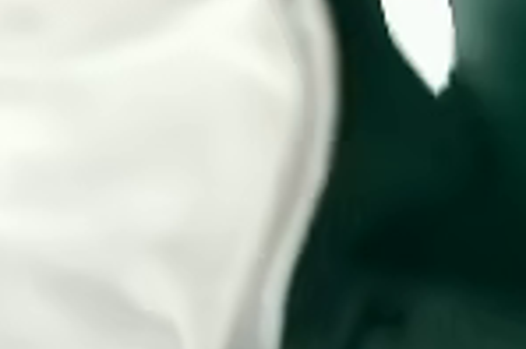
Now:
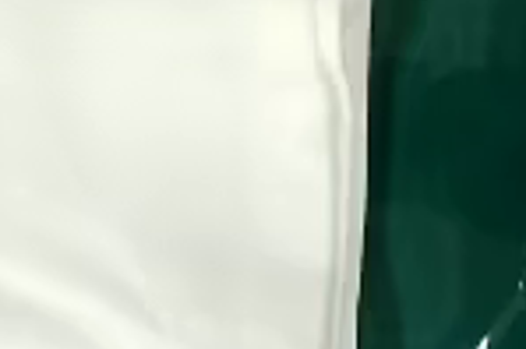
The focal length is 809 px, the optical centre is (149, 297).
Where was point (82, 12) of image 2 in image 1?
out of view
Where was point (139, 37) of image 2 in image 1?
out of view
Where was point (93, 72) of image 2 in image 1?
out of view
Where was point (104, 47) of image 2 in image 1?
out of view
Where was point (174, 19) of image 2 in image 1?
out of view
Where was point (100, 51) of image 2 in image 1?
out of view
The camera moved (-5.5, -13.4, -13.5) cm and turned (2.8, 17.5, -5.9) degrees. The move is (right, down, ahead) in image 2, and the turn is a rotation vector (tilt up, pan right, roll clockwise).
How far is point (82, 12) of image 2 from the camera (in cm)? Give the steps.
In image 1: out of view, so can't triangulate
Estimated depth ≈ 23.1 cm
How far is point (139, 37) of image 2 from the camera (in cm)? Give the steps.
In image 1: out of view, so can't triangulate
Estimated depth ≈ 22.7 cm
